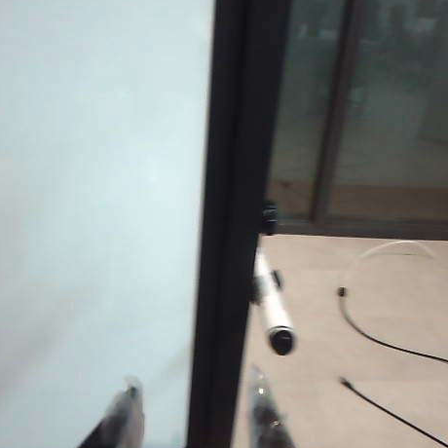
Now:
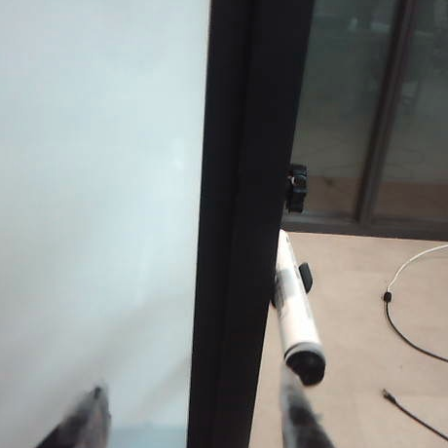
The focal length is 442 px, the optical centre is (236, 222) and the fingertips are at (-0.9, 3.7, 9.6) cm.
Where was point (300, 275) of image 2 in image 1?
[275, 278]
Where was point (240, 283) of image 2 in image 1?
[229, 288]
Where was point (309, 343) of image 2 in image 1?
[284, 327]
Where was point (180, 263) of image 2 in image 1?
[183, 273]
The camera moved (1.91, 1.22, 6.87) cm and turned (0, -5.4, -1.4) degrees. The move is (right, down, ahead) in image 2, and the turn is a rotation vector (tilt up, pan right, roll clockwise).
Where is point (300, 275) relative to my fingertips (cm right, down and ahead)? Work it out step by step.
In image 1: (275, 278)
Lens distortion: small, but the point shifts too little to triangulate reliably
Depth by eye ≈ 22.1 cm
Right of the camera = (x - centre x) * depth / focal length = (300 - 236) * 22.1 / 442 = 3.2 cm
Down from the camera = (y - centre y) * depth / focal length = (275 - 222) * 22.1 / 442 = 2.7 cm
Offset = (right, down, depth) - fingertips = (3.2, 2.7, 22.1) - (-0.9, 3.7, 9.6) = (4.1, -1.0, 12.5) cm
Is that point where the fingertips would close? no
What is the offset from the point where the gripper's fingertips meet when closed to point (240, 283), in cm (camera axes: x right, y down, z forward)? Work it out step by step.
In image 1: (229, 288)
Lens distortion: small
Without the rotation = (229, 288) rotated by (0, 5.4, 1.4) degrees = (269, 289)
Parallax in x = 269 - 240 = 29 px
Pixels from centre = 269 - 236 = 33 px
Depth = (focal length * move right - pixels from centre * move ahead) / parallax = (442 * 1.91 - 33 * 6.87) / 29 = (844.22 - 226.71) / 29 = 617.51 / 29 = 21.3 cm
Right of the camera = (x - centre x) * depth / focal length = (240 - 236) * 21.3 / 442 = 0.2 cm
Down from the camera = (y - centre y) * depth / focal length = (283 - 222) * 21.3 / 442 = 2.9 cm
Offset = (right, down, depth) - fingertips = (0.2, 2.9, 21.3) - (-0.9, 3.7, 9.6) = (1.1, -0.8, 11.7) cm
Is that point where the fingertips would close? no
